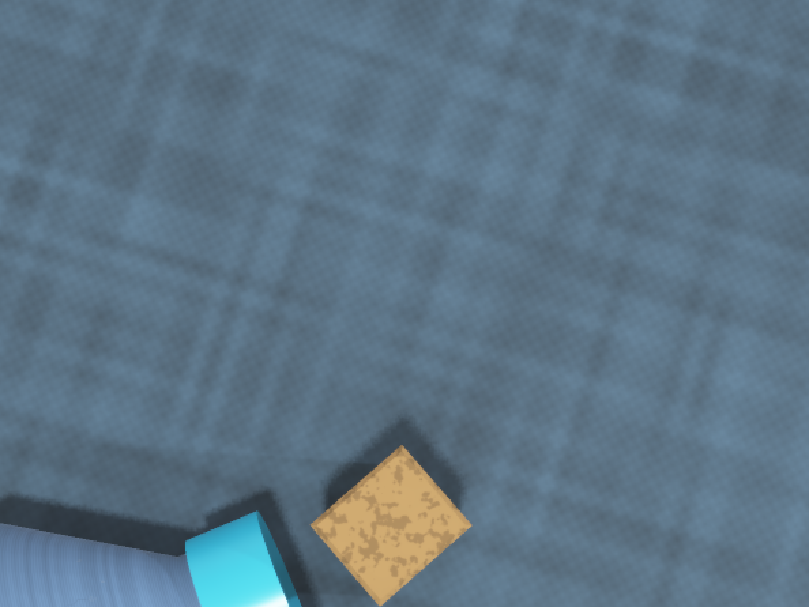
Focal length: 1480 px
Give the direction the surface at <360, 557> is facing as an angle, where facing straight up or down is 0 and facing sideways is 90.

0 degrees.

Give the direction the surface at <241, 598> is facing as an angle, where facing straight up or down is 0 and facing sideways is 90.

9 degrees.

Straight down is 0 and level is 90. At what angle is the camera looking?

10 degrees.

